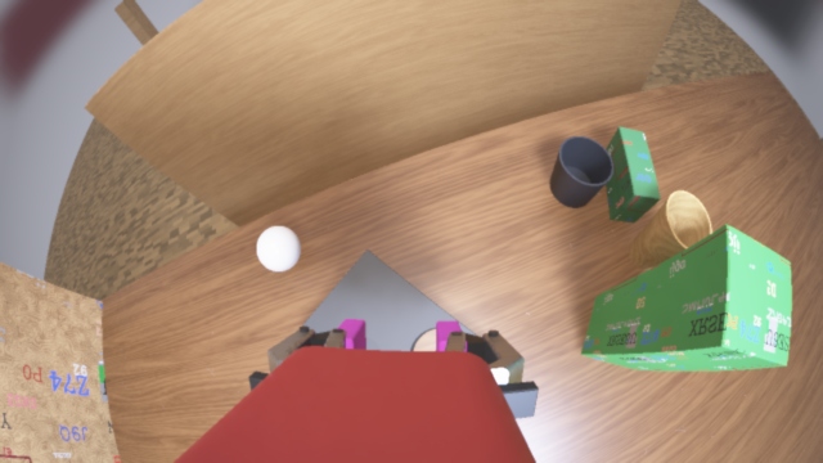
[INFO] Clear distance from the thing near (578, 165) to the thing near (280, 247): 0.225m
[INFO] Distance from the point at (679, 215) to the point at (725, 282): 0.144m
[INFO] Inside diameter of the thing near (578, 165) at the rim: 0.046m
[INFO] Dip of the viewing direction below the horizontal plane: 66 deg
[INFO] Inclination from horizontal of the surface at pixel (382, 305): 0 deg
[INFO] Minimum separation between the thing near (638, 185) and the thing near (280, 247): 0.275m
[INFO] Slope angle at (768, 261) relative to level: 0 deg
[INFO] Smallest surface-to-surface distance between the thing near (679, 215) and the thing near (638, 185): 0.008m
